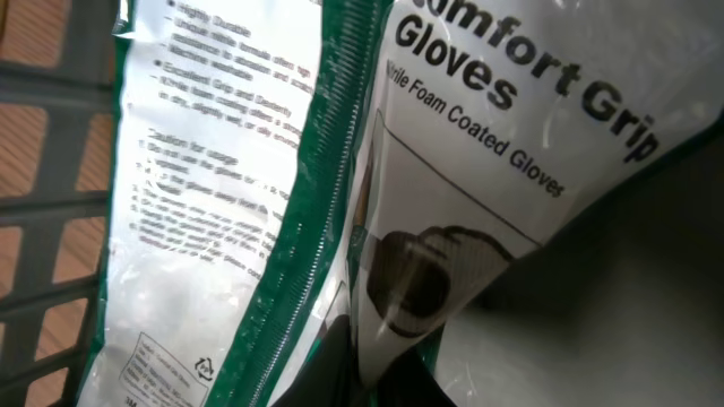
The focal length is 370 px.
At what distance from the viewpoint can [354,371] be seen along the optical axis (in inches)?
2.86

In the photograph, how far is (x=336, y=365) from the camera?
6.7 centimetres

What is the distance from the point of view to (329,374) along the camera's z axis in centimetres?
6.3

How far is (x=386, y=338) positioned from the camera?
74 mm

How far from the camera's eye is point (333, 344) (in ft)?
0.24

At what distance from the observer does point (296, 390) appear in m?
0.06
